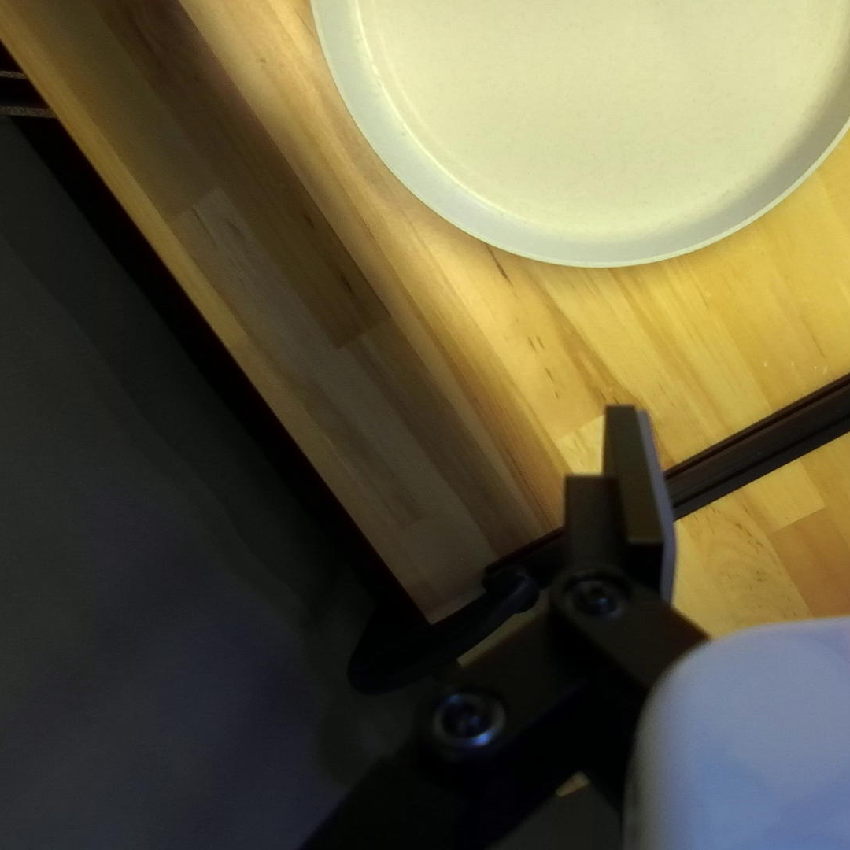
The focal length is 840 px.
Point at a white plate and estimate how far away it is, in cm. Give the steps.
Position in the image: (599, 128)
Edge pixels: (364, 133), (842, 133)
Size in the image = 842 - 364 = 478 px
Physical size ≈ 21.2 cm
Distance = focal length * physical size / size in the image = 840 * 21.2 / 478 = 37.3 cm
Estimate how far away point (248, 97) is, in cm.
39.2
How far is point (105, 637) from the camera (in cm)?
39.1
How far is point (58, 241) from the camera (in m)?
0.49
